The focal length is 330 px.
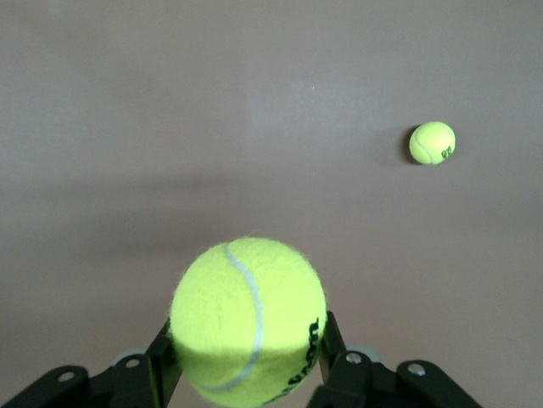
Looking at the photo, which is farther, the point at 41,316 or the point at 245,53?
the point at 41,316

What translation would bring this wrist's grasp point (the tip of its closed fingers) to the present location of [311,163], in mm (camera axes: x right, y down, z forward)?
(75, -130, 393)

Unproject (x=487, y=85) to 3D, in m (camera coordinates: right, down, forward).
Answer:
(0.359, -0.201, 0.546)

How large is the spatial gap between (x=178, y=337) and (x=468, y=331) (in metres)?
0.687

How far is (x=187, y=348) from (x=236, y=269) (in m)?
0.036

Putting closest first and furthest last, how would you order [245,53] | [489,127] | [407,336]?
[245,53] < [489,127] < [407,336]

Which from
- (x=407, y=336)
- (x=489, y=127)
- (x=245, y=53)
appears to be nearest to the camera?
(x=245, y=53)

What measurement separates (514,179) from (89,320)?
0.806m

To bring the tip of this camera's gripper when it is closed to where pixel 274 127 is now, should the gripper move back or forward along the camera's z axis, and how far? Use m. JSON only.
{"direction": "forward", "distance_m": 0.378}

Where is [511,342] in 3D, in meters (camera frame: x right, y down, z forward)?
(0.473, 0.274, 0.647)

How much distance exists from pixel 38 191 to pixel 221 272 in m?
0.552

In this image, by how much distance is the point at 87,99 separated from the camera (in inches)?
20.39

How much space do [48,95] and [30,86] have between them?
29mm

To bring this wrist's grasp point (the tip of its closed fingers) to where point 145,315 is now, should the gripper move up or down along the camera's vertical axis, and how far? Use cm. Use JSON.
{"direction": "down", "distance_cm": 14.1}

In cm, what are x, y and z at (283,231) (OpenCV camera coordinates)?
(1.8, 4.6, 57.8)

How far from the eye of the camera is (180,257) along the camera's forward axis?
1.892 ft

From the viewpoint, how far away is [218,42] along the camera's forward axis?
0.512 meters

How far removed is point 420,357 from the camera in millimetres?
642

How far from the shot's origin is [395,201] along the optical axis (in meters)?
0.578

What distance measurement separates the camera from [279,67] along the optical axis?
1.720ft

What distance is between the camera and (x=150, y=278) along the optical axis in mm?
581

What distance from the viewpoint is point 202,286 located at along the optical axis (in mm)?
135

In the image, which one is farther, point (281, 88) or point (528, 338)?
point (528, 338)

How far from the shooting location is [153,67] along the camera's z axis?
20.24 inches

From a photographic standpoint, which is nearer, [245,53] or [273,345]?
[273,345]

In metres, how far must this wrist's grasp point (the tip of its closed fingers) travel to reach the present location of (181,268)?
0.447

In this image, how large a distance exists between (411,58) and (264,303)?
542 mm
